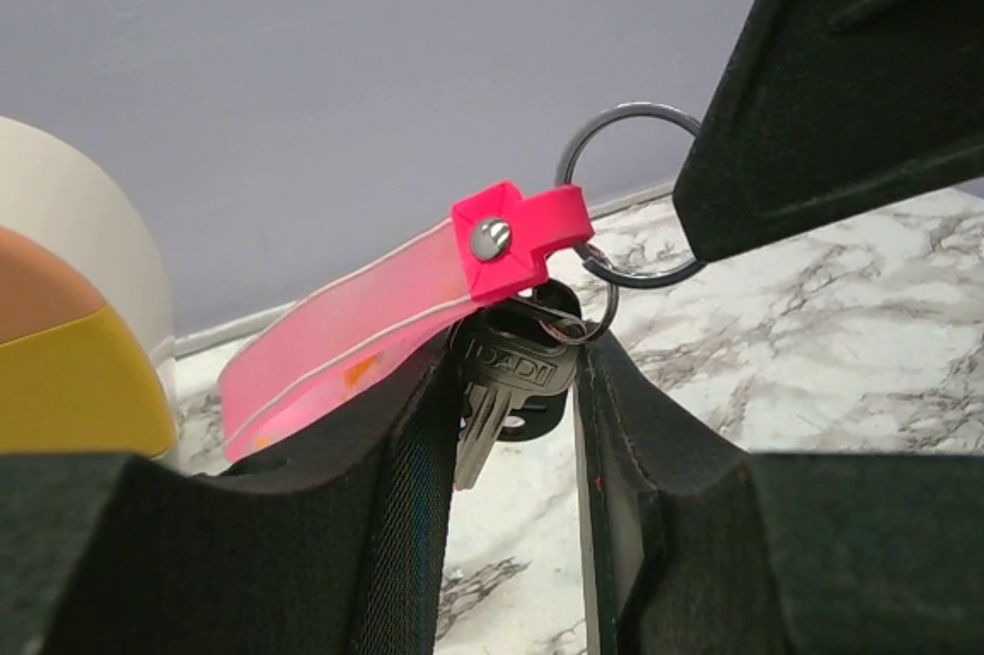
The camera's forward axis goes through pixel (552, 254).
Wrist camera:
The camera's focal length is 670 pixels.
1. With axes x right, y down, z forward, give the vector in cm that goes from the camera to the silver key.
-0.8, 2.1, 13.0
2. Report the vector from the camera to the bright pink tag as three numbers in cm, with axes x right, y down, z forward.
-3.9, 1.6, 12.4
